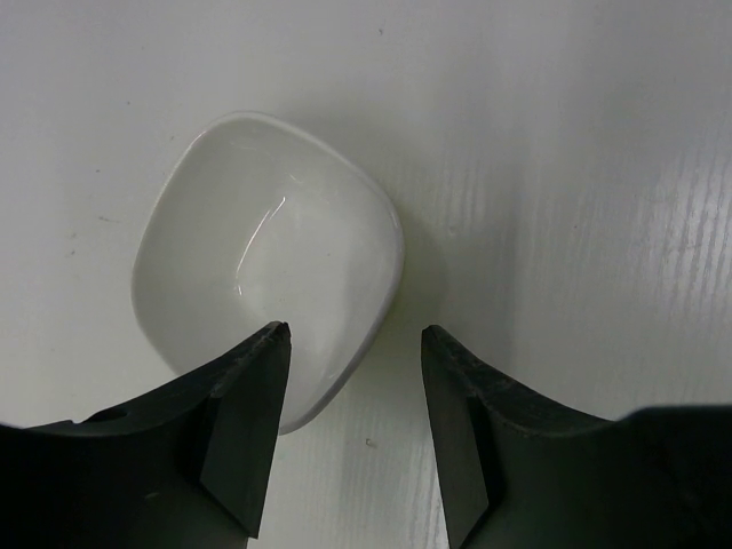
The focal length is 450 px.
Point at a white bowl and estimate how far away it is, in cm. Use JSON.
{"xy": [269, 263], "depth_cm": 20.3}
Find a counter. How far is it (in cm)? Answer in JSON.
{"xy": [572, 137], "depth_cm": 15.8}
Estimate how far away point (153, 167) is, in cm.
22.9
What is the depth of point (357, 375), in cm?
18.6
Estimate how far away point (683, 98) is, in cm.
14.6
